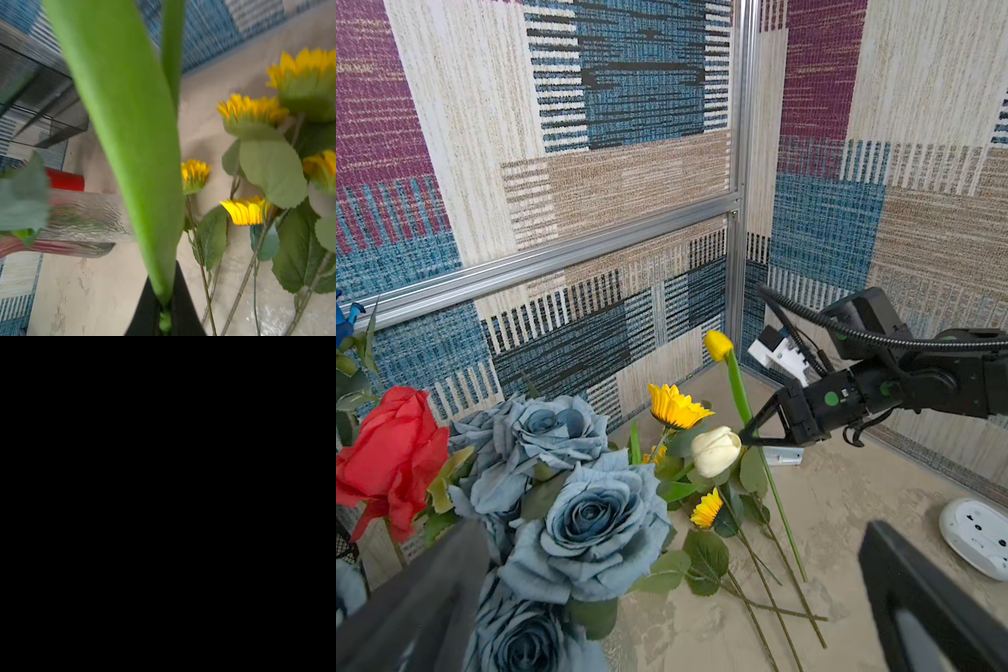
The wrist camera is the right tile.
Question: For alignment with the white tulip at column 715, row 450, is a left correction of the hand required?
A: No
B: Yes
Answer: A

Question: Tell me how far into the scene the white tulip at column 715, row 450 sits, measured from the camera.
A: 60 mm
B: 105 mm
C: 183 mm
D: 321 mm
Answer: D

